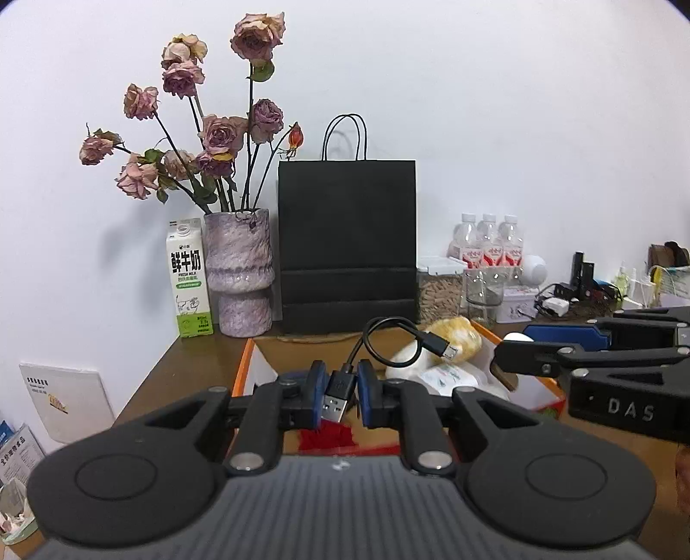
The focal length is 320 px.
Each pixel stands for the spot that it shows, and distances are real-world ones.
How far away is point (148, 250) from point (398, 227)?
0.56m

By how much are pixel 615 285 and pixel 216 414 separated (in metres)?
1.13

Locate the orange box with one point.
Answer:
(242, 366)

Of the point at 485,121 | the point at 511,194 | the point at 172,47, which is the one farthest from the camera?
the point at 511,194

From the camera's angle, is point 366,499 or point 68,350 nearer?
point 366,499

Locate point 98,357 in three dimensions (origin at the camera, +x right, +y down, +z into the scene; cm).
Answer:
(-68.3, 19.5, 70.0)

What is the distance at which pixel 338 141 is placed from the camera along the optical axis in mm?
641

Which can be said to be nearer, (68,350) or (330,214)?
(330,214)

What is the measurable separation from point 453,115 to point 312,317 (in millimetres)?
561

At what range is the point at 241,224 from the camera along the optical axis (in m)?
0.54

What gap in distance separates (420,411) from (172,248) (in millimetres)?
600

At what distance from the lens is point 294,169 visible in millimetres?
551

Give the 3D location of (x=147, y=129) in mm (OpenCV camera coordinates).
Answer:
(-449, -366, 578)

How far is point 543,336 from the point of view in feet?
0.55

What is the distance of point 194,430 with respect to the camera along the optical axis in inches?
2.66

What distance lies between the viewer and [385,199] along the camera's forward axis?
56.9cm

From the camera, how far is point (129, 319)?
68.6 cm

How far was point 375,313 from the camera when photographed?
2.028 feet
